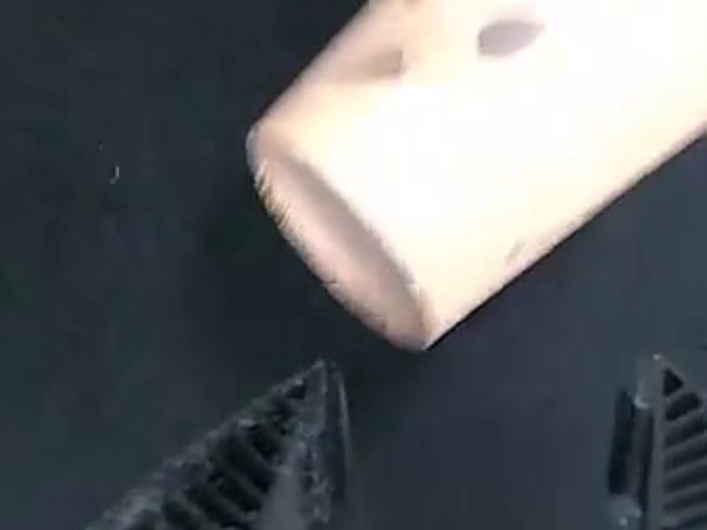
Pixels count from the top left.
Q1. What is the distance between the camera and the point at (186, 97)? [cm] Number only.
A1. 19.5

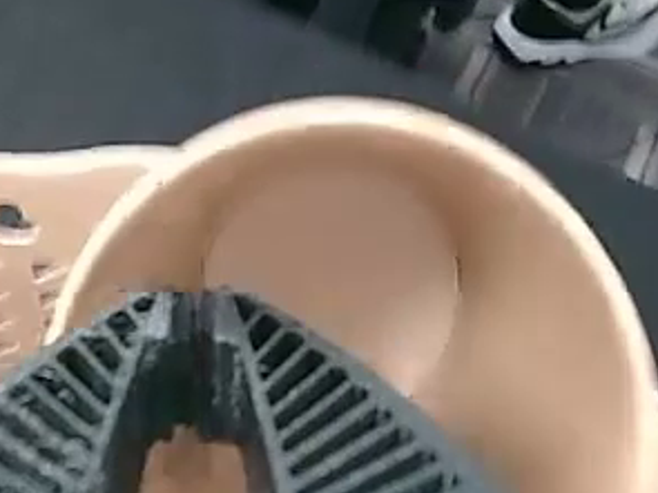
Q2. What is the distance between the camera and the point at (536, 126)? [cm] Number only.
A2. 142.9

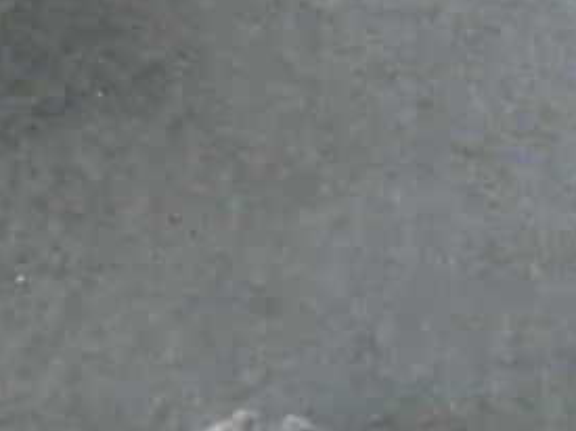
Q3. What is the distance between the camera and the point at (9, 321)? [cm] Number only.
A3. 17.3

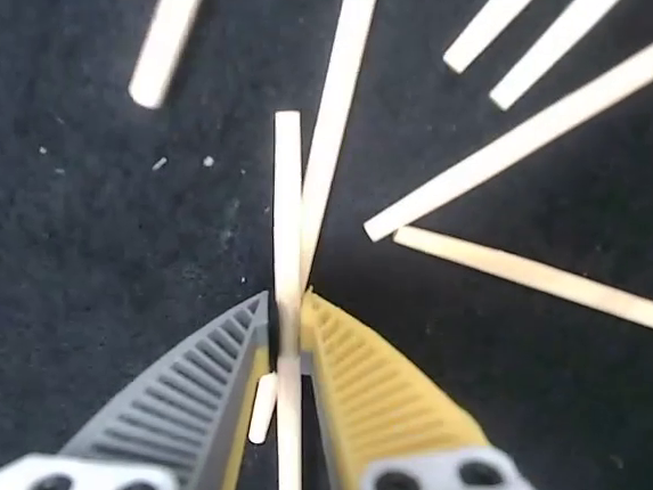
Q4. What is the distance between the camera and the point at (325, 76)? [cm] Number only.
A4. 10.4

